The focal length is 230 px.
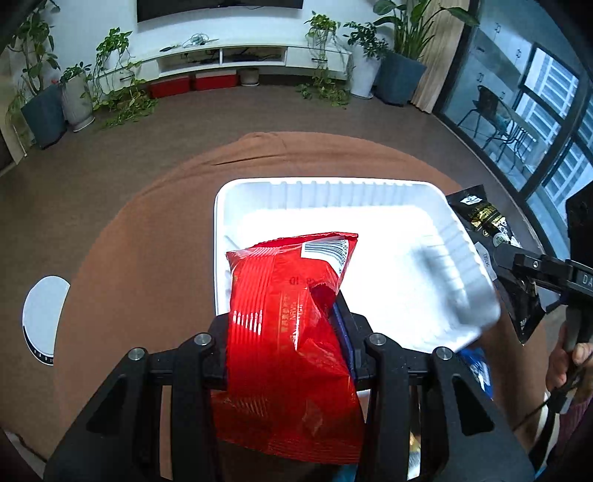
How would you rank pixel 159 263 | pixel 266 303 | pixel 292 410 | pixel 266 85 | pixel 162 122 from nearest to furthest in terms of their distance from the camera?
pixel 292 410 < pixel 266 303 < pixel 159 263 < pixel 162 122 < pixel 266 85

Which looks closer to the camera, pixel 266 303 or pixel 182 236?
pixel 266 303

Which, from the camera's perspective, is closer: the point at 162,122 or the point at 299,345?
the point at 299,345

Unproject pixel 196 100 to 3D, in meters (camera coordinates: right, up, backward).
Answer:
(-0.730, 1.091, -1.467)

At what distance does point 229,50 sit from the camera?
137.1 cm

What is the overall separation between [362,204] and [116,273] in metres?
0.311

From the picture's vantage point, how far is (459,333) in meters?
0.187

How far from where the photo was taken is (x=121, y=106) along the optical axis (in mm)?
1130

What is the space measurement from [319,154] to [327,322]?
323 mm

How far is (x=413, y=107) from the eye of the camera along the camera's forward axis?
2.482 meters

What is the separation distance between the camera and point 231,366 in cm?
6.9

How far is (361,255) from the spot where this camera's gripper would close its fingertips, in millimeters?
146

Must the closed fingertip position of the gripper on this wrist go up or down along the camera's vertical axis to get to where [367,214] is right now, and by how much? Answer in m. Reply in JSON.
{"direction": "up", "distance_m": 0.067}

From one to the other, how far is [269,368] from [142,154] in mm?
1382

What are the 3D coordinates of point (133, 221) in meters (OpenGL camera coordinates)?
(-0.195, 0.022, -0.240)

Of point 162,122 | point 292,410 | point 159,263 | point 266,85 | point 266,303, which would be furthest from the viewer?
point 266,85

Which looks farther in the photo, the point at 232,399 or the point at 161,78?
the point at 161,78

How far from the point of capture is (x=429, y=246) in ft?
0.836

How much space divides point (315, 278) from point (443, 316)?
220 millimetres

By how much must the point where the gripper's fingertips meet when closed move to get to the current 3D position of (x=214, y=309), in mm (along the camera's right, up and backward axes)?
(-70, -31, -69)

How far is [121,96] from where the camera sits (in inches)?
42.39

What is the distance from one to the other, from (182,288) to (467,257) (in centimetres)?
33.0

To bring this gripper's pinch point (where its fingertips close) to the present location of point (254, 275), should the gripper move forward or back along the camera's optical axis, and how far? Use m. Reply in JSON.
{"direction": "back", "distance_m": 0.037}

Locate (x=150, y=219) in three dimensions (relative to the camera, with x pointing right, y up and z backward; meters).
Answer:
(-0.171, 0.024, -0.246)

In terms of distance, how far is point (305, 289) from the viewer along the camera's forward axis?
8.6 centimetres

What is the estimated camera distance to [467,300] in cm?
21.0

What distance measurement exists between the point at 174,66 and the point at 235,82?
0.566 metres
